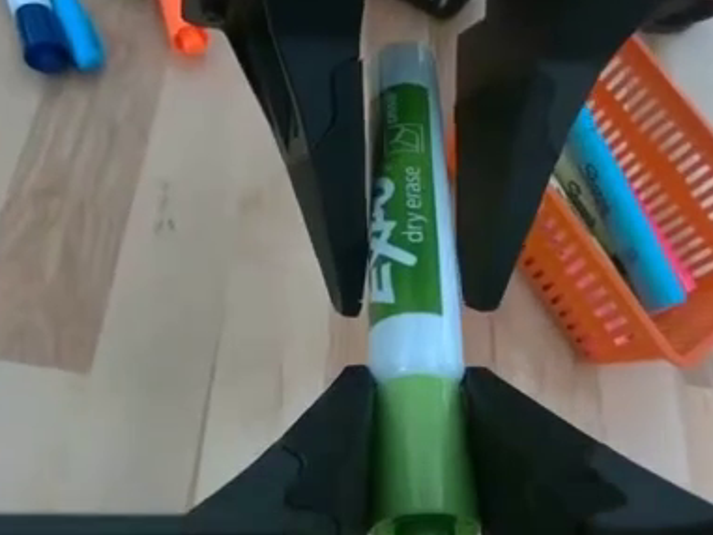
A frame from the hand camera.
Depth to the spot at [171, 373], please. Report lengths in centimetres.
23 centimetres.
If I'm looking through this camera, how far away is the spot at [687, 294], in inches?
12 inches.
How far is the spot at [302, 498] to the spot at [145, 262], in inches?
8 inches.
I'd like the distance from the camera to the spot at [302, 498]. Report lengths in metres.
0.06 metres.
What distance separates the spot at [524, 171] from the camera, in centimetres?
13 centimetres.
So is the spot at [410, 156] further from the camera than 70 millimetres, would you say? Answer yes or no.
Yes.
